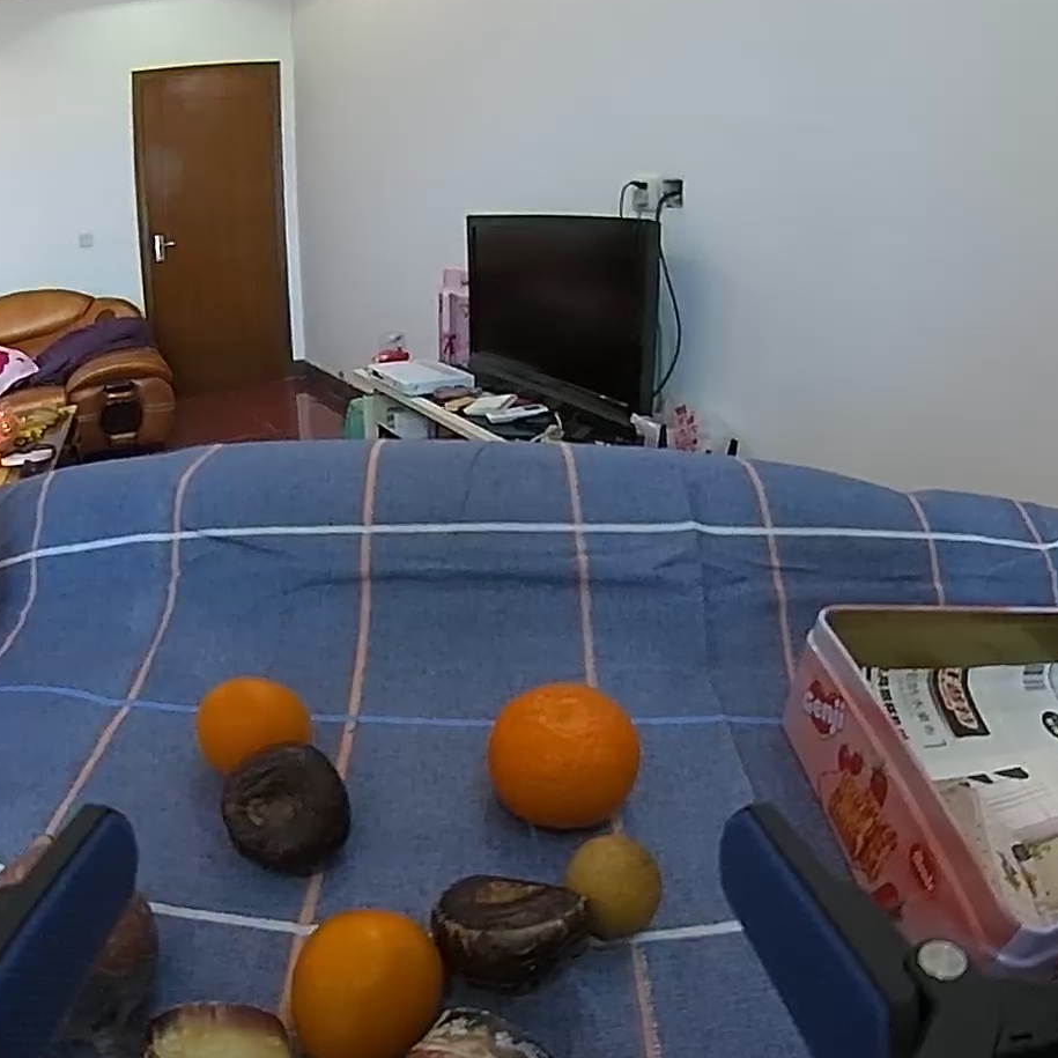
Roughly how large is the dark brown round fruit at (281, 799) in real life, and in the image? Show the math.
Actual span ≈ 3.7 cm
Edges: (258, 752), (315, 867)
Span in the image = √((315 - 258)² + (867 - 752)²) = 128 px
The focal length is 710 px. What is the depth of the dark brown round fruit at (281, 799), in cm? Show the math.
Depth = focal length × actual span / span in the image = 710 × 3.7 / 128 = 20.5 cm
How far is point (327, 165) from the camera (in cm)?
317.0
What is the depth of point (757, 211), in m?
1.173
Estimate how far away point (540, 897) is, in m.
0.157
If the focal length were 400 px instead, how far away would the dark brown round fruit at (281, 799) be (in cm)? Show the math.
Depth = focal length × actual span / span in the image = 400 × 3.7 / 128 = 11.6 cm
